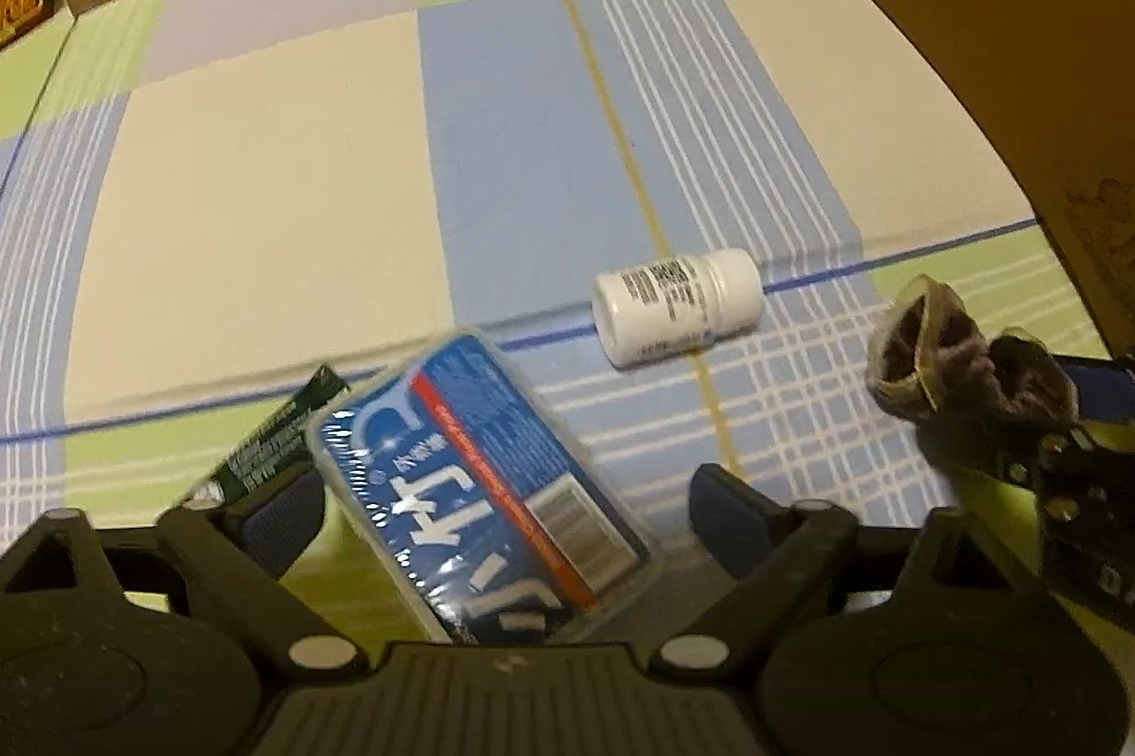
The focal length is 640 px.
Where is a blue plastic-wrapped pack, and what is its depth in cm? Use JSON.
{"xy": [481, 491], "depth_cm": 14.3}
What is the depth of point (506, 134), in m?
0.231
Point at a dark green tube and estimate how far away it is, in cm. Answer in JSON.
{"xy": [276, 440], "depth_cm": 17.5}
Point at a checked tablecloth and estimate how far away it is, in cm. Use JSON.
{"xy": [250, 183], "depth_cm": 22.6}
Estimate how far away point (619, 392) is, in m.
0.185
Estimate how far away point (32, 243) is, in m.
0.220
